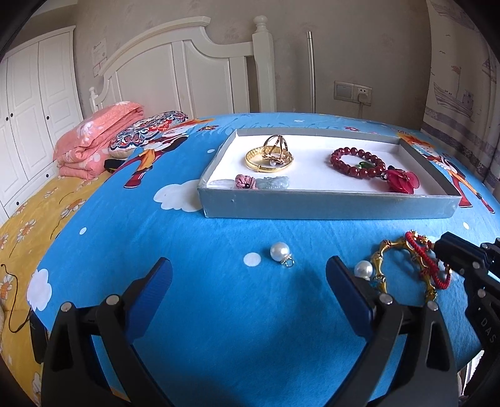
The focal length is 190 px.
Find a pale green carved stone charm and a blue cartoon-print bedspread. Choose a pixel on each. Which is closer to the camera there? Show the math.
Pale green carved stone charm: pixel (272, 182), depth ~ 18.6 cm
Blue cartoon-print bedspread: pixel (219, 313), depth ~ 10.6 cm
Compare the depths: 10.6 < 18.6
Closer to the camera: blue cartoon-print bedspread
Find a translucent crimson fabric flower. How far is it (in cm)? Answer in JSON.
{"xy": [403, 182], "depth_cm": 15.9}
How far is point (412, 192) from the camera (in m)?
0.156
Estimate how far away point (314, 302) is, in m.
0.105
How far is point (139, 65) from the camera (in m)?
0.789
